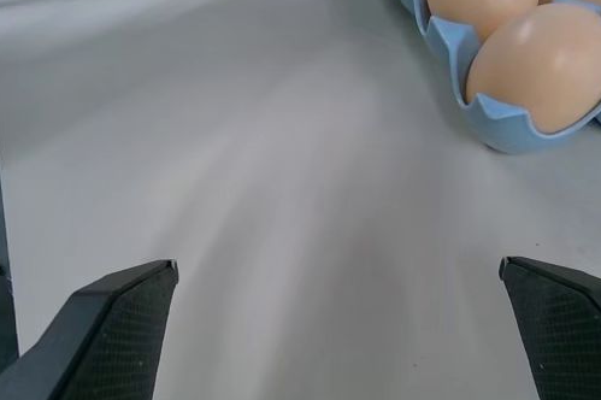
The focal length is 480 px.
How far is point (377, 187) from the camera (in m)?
0.17
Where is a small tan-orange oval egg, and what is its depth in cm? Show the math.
Location: (549, 63)
Edge pixels: (527, 110), (570, 5)
Span in the image = √((570 − 527)² + (110 − 5)²) = 113 px
Actual span ≈ 3.6 cm
Depth = focal length × actual span / span in the image = 480 × 3.6 / 113 = 15.3 cm
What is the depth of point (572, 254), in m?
0.14
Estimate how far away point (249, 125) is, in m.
0.20
